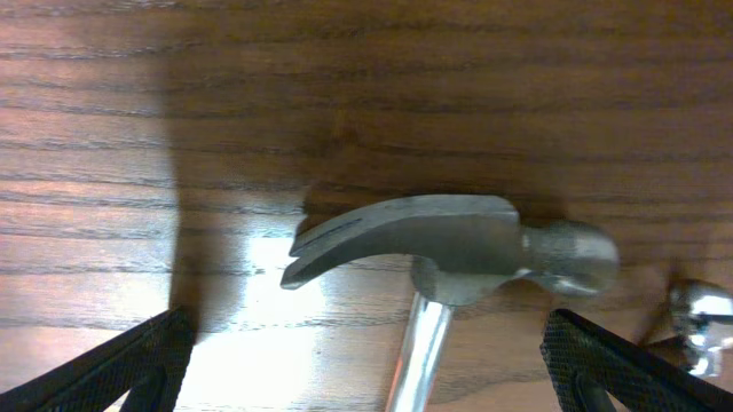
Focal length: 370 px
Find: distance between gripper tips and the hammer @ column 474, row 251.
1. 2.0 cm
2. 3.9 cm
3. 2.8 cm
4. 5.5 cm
2
